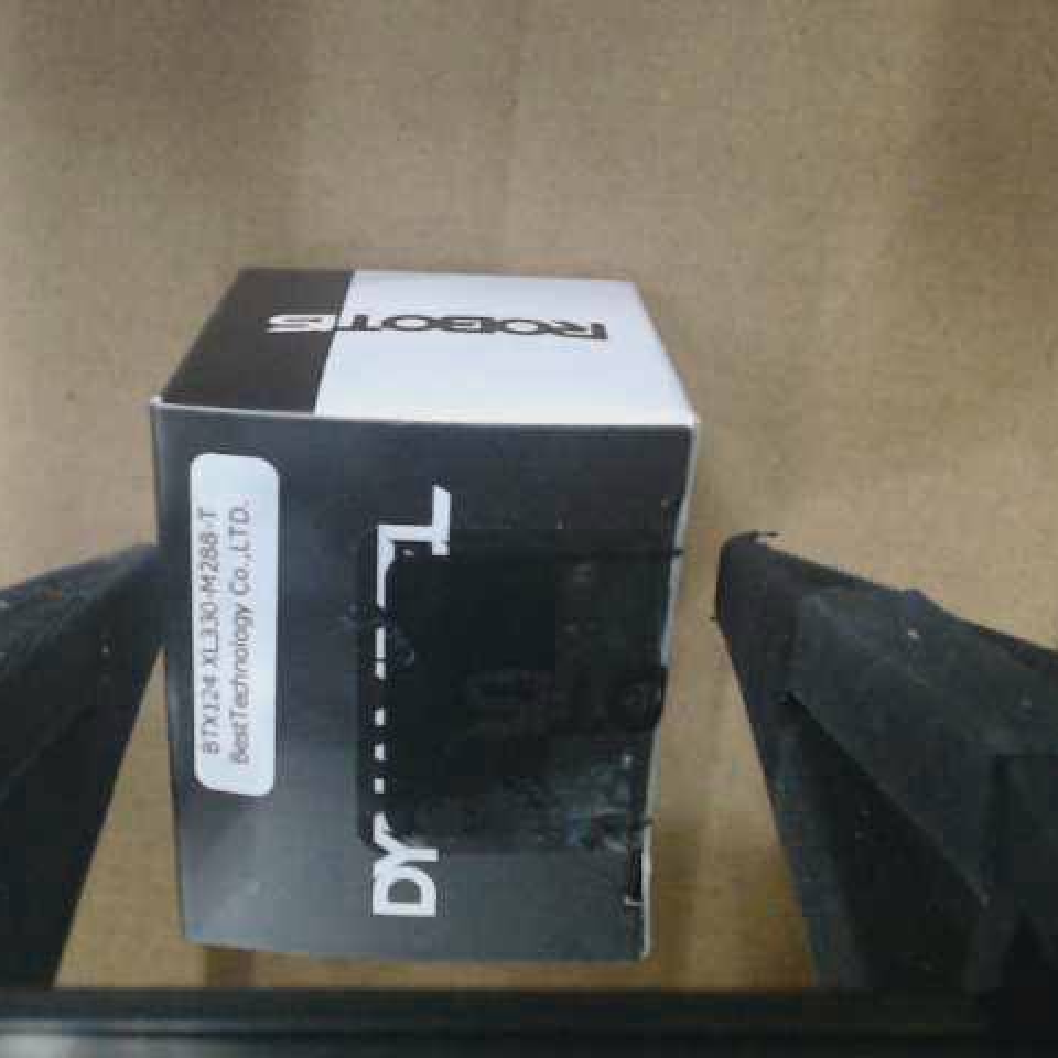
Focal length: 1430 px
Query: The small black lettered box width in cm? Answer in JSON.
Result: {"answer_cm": 4.6}
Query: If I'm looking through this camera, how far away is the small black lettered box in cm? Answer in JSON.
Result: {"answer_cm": 12.5}
